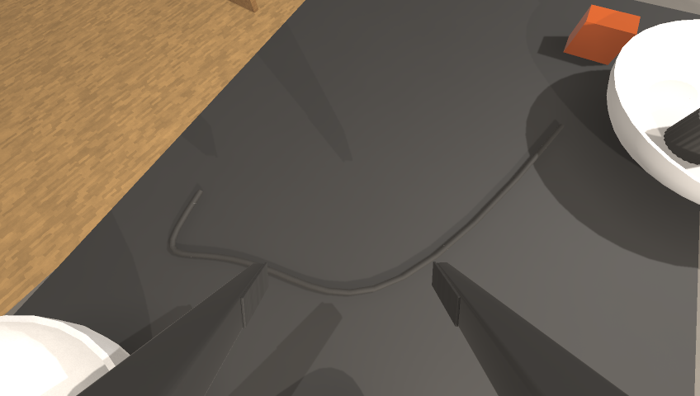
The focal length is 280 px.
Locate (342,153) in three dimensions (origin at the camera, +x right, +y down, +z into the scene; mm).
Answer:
(-6, -41, 254)

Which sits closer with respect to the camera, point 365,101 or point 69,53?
point 365,101

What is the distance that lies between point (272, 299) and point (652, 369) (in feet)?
0.828

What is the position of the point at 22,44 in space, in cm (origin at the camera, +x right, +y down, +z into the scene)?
(-158.3, -74.0, 134.5)

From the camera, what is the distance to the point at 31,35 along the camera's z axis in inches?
54.01

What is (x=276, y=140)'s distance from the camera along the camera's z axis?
262mm

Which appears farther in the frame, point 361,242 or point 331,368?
point 361,242

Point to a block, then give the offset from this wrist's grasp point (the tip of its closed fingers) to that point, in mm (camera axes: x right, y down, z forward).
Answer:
(602, 34), offset (243, -198, 120)

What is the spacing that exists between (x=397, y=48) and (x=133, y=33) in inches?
64.72

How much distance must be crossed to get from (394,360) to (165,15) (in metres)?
1.857

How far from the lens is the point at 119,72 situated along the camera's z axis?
124.0 centimetres

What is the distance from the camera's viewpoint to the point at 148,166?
102.5cm

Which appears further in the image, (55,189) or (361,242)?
(55,189)

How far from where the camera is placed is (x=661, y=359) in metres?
0.179

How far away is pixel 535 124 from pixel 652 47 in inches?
4.64

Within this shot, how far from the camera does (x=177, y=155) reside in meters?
0.260

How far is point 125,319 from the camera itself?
201 millimetres

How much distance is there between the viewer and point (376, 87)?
28.6 centimetres
